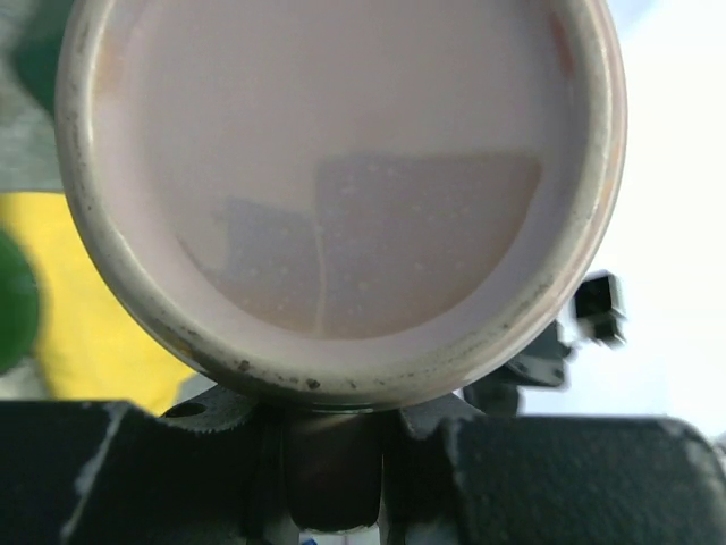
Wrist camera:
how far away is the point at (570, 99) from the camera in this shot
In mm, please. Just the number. 77
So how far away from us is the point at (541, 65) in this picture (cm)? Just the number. 7.8
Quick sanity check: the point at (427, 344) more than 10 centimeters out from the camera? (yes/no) No
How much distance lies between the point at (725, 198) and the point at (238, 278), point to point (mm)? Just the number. 1096
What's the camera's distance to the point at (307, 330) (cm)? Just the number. 7.7
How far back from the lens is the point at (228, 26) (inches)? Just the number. 3.2
